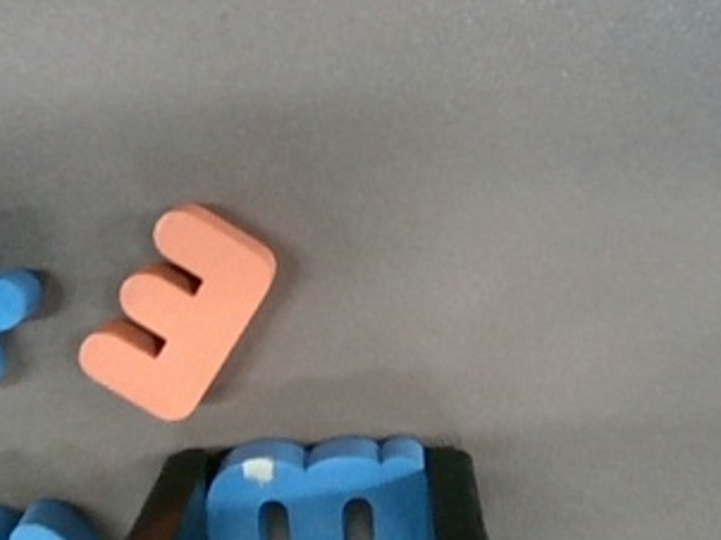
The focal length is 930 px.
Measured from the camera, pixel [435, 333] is 0.156 metres away.
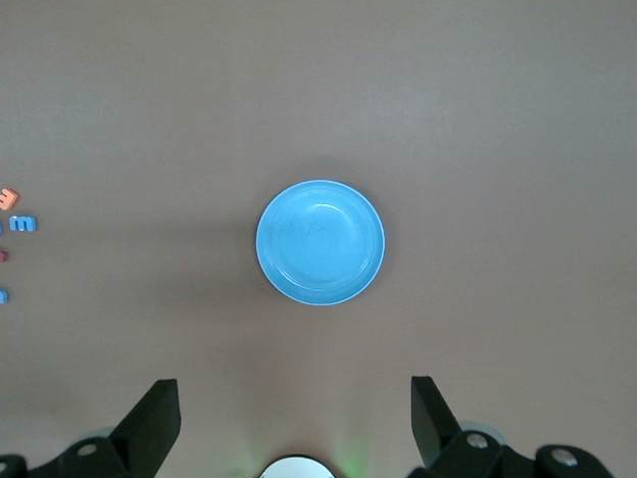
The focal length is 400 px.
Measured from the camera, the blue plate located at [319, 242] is 0.628 metres away.
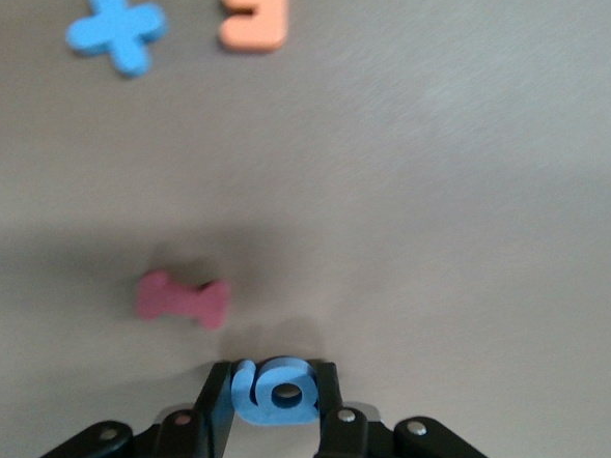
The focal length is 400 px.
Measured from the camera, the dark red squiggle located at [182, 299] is 0.144 metres away.
